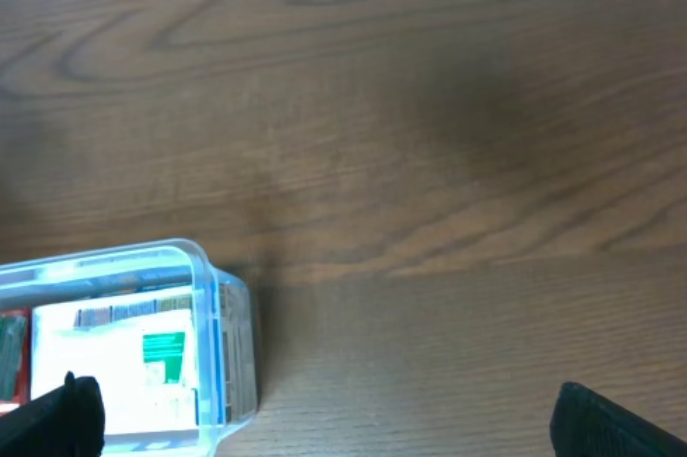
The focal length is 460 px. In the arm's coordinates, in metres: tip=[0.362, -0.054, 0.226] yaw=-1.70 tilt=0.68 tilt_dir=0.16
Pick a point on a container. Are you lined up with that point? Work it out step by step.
Container: pixel (167, 454)
Going straight down, the gripper lands at: (404, 370)
Error right in the picture ≈ -0.145 m
Error up in the picture ≈ -0.051 m
Picture right, in the arm's axes = (cos(yaw), sin(yaw)) = (cos(-1.70), sin(-1.70)) = (-0.129, -0.992)
Picture up, in the arm's axes = (-sin(yaw), cos(yaw)) = (0.992, -0.129)
Move = error right · picture right + error up · picture up = -0.145 · (-0.129, -0.992) + (-0.051) · (0.992, -0.129) = (-0.032, 0.150) m
New position = tip + move = (0.362, -0.054) + (-0.032, 0.150) = (0.330, 0.096) m
Length of the move = √((-0.032)² + 0.150²) = 0.153 m
Lined up (within 0.02 m)? 0.153 ≥ 0.02, so no
